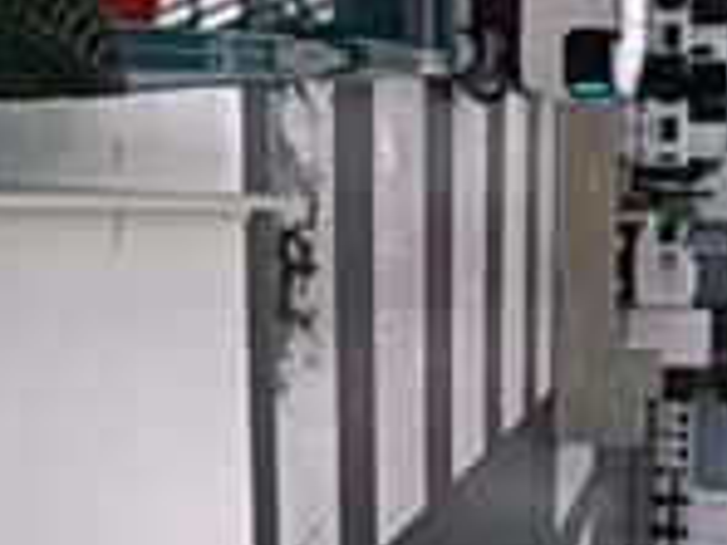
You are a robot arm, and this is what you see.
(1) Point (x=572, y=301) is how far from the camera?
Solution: I'd say 685 cm.
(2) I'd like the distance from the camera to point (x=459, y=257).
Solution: It's about 425 cm away.
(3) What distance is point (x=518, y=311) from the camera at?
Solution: Maybe 536 cm.
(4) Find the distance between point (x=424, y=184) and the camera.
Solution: It's 374 cm away.
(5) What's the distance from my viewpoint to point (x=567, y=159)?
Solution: That's 675 cm.
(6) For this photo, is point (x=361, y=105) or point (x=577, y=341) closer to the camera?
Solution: Point (x=361, y=105) is nearer the lens.
